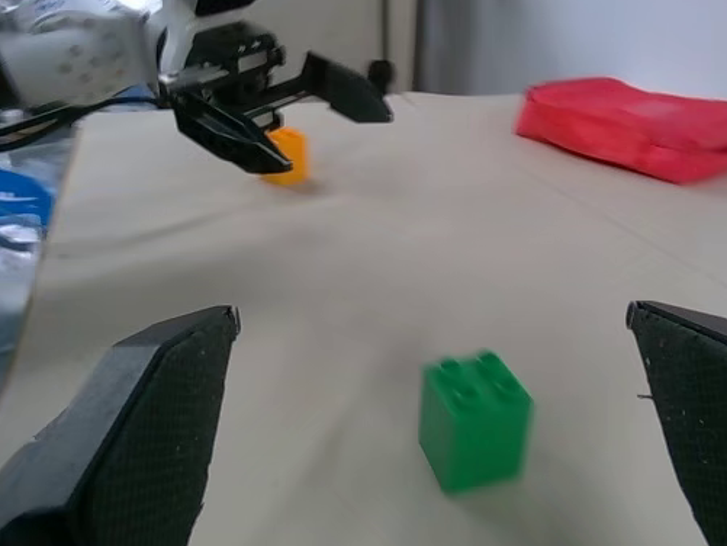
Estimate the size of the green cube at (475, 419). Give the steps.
Actual size ≈ 4.6 cm
Opposite edges: (460, 359), (491, 482)
Size in the image = sqrt((491 - 460)^2 + (482 - 359)^2) = 127 px
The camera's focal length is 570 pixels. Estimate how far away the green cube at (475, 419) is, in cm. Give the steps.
Depth = focal length * actual size / size in the image = 570 * 4.6 / 127 = 20.6 cm
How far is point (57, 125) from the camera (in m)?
0.349
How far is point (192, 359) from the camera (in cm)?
8.2
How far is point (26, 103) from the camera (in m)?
0.323
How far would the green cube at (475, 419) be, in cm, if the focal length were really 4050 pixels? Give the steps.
Depth = focal length * actual size / size in the image = 4050 * 4.6 / 127 = 146.7 cm
